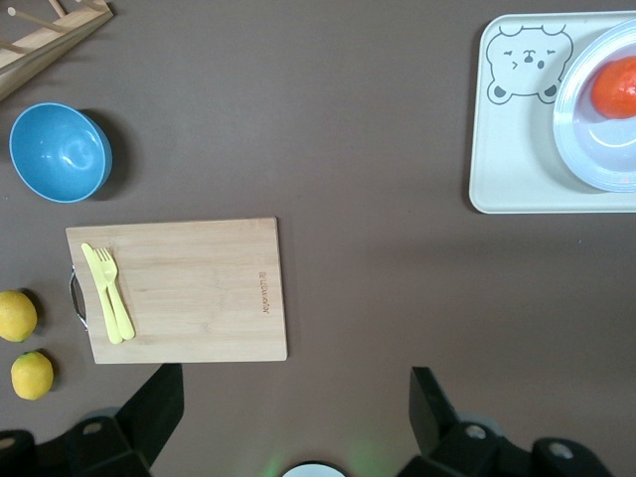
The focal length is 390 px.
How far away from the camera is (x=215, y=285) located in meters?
0.609

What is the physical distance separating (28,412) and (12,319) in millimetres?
219

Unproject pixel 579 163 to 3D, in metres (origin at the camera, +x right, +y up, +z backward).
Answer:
(0.375, 0.115, -0.553)

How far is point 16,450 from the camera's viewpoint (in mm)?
94

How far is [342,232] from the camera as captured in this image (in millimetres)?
594

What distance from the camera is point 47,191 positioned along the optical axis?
55.5 centimetres

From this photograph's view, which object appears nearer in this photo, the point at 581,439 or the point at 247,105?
the point at 247,105

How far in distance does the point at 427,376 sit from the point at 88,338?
0.684m

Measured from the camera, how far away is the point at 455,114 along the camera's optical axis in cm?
54.7

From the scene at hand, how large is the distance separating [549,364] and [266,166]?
0.557 meters

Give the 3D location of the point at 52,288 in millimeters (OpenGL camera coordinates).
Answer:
(-447, -76, -635)

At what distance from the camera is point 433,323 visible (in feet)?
2.045

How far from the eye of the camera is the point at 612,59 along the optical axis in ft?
1.707

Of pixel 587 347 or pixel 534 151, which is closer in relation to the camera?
pixel 534 151

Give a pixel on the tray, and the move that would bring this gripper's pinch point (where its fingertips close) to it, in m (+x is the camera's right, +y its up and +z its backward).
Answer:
[496, 149], offset (0.264, 0.197, -0.390)

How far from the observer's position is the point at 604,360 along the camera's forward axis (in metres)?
0.623

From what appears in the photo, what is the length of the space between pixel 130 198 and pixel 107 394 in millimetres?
359

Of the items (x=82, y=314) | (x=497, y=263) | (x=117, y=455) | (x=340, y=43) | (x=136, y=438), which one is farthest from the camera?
(x=82, y=314)

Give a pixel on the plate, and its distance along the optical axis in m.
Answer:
(596, 160), 0.553 m
